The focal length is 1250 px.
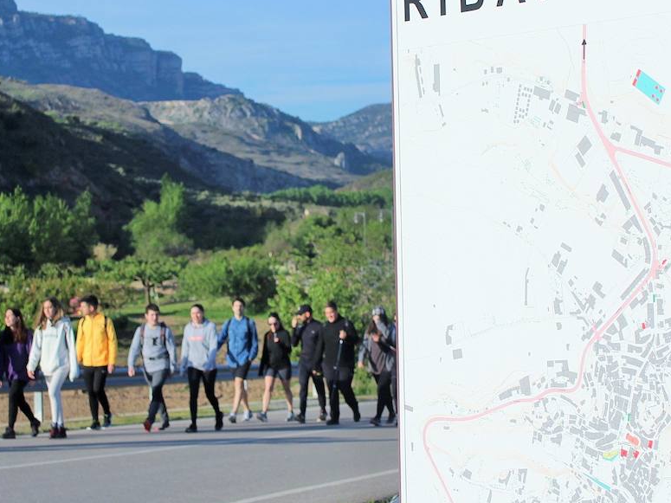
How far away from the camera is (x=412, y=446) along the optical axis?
3447 millimetres

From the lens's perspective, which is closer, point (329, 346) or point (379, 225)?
point (329, 346)

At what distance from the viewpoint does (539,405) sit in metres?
3.23

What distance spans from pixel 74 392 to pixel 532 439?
22.1 metres

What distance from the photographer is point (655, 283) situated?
3.08 meters

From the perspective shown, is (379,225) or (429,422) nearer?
(429,422)

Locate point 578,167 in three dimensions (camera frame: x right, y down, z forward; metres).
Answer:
(0.62, -0.22, 3.20)

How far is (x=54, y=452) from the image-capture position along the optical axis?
13.2m

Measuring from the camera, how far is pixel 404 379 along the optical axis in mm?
3443

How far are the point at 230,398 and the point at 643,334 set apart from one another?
77.2ft

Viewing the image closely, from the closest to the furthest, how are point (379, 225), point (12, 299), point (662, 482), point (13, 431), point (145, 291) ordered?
point (662, 482)
point (13, 431)
point (12, 299)
point (379, 225)
point (145, 291)

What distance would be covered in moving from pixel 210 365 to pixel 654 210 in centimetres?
1279

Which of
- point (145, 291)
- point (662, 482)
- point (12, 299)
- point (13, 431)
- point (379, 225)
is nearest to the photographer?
point (662, 482)

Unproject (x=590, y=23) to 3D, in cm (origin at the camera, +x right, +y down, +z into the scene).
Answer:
(65, -58, 317)

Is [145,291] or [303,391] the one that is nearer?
[303,391]

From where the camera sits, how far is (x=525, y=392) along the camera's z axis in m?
3.25

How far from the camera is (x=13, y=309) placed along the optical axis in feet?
50.2

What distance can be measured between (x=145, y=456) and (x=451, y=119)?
995 cm

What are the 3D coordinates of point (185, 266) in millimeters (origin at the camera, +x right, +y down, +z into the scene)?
(-9215, 903, 76557)

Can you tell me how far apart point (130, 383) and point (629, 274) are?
17.0 meters

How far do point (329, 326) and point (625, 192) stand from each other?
13786 millimetres

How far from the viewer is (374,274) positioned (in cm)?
4359

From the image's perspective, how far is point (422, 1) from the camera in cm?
344
